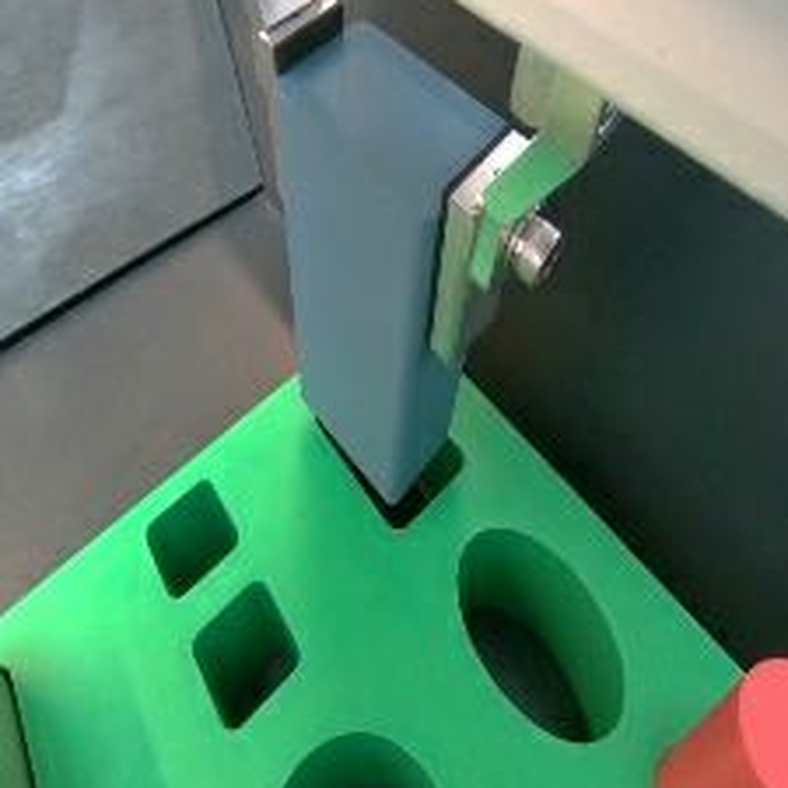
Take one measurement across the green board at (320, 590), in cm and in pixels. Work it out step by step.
True size ≈ 20.7 cm
Edge pixels: (36, 590), (663, 590)
Apparent size = 663 − 36 = 627 px
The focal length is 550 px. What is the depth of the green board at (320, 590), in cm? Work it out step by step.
Depth = focal length × true size ÷ apparent size = 550 × 20.7 ÷ 627 = 18.2 cm
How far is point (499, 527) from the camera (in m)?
0.185
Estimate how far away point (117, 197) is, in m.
0.345
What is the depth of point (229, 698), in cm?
20.2
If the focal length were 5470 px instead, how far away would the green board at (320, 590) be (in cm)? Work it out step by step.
Depth = focal length × true size ÷ apparent size = 5470 × 20.7 ÷ 627 = 180.6 cm
